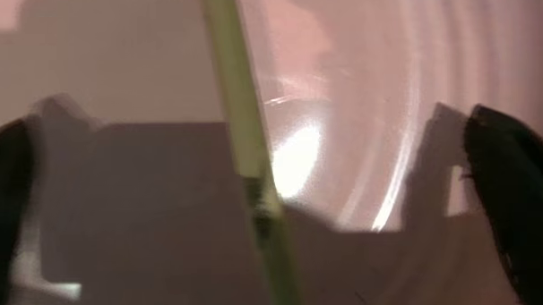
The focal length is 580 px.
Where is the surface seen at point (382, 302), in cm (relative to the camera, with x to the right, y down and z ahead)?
(2.6, 3.6, 14.3)

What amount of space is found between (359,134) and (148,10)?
0.06 meters

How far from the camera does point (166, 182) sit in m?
0.14

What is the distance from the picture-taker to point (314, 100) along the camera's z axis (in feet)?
0.48

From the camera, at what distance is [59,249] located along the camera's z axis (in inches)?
5.64

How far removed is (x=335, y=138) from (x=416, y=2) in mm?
39

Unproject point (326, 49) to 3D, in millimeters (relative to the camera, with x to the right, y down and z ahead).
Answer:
(13, -26, 148)

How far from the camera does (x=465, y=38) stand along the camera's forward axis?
145 mm

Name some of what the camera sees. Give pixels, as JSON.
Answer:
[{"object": "single light wooden chopstick", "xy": [248, 161]}]

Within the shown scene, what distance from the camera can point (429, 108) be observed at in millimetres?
147

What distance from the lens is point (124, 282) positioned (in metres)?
0.14

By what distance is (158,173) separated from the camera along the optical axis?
0.475ft

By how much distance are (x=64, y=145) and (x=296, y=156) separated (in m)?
0.06

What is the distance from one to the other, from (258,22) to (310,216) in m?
0.05

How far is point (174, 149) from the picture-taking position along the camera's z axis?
0.472 feet
